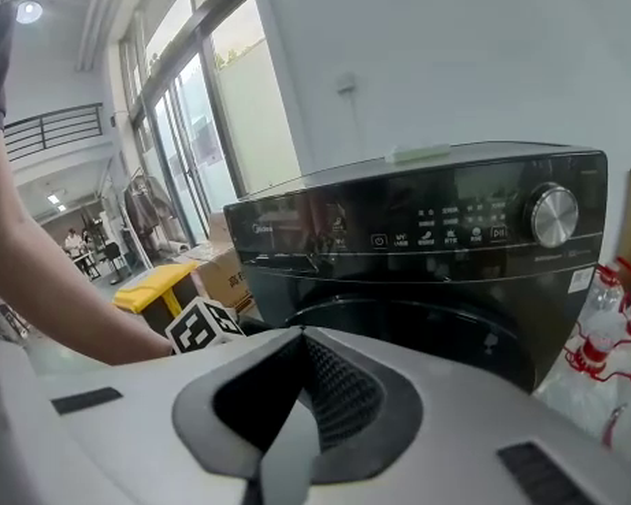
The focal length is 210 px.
distance point 147,117 to the control panel at 453,223	12.9 feet
viewer distance to the control panel at 453,223	0.7 feet
Distance (point 153,95, point 225,297)	10.1 feet
point 182,55 depth value	4.6 feet
measured distance point 215,137 to point 300,63	4.4 feet
depth of point 225,297	4.5 feet
